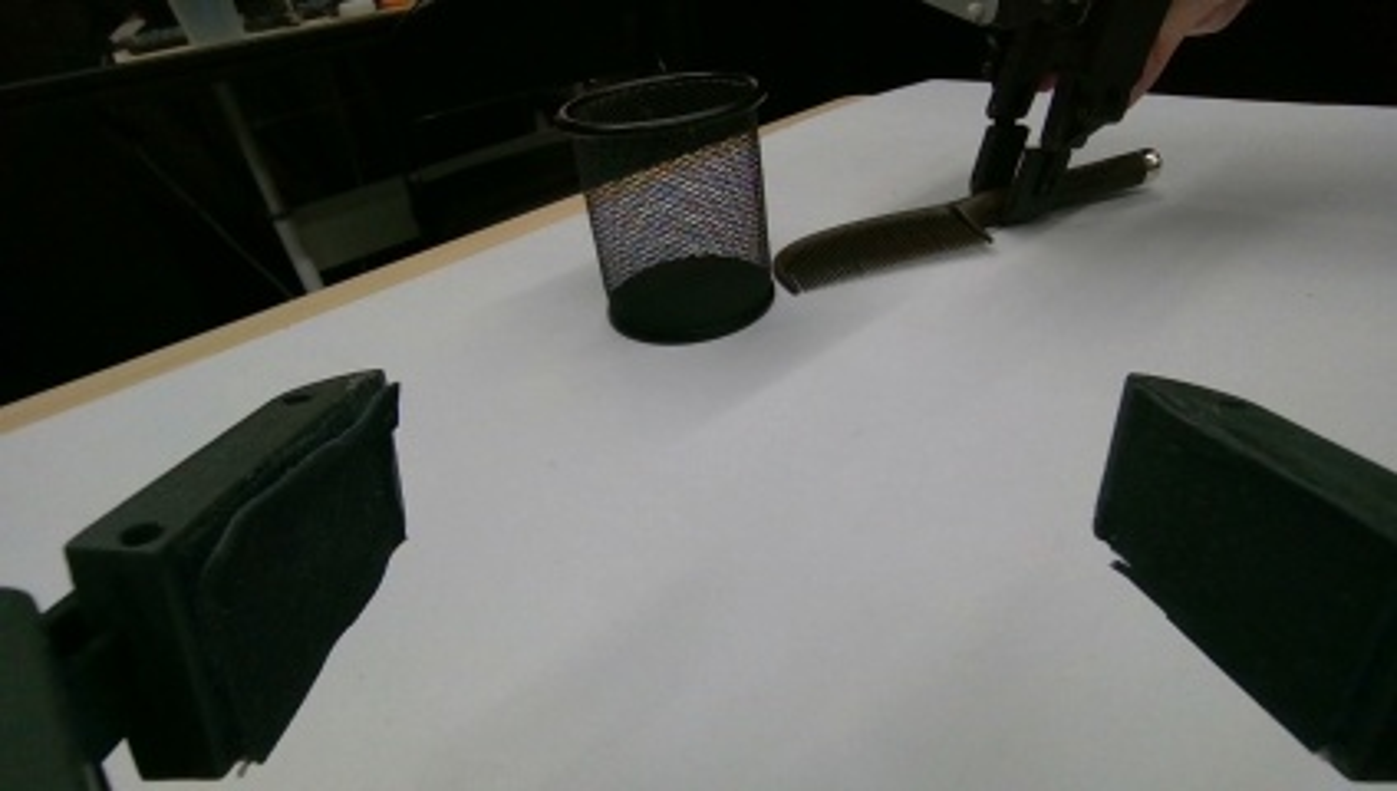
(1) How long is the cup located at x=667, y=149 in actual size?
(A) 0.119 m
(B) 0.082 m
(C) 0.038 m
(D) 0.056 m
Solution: A
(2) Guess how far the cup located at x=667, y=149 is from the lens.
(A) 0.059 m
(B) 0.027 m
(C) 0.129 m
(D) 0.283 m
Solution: D
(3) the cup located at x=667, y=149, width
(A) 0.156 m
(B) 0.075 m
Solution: B
